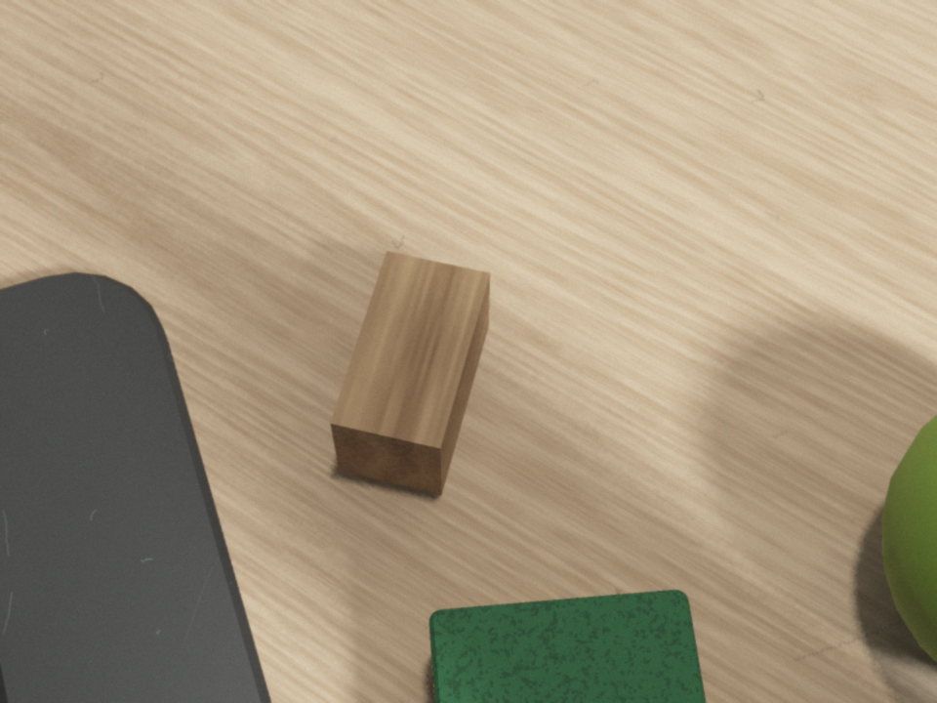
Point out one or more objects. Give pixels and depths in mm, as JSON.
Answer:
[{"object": "block", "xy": [412, 372], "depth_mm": 342}]

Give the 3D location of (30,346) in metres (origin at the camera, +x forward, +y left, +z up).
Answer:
(0.364, 0.109, 0.001)

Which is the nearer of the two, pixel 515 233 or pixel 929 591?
pixel 929 591

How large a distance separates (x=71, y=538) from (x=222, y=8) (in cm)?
17.2

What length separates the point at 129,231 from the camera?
0.393 m

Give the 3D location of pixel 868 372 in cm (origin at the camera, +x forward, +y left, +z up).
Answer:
(37.3, -10.2, -0.5)

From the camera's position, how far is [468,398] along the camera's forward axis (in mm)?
367

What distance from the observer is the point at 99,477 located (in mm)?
347

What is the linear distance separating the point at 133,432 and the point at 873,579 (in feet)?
0.592

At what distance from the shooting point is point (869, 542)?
1.151ft

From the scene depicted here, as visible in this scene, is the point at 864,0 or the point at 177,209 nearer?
the point at 177,209

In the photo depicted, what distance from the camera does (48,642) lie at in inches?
12.91

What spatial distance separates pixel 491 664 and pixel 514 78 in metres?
0.182

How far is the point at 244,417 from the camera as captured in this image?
366 mm

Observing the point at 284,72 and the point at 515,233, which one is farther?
the point at 284,72

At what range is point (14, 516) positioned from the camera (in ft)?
1.124

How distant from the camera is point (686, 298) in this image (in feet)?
1.258

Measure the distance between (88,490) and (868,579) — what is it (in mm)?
186
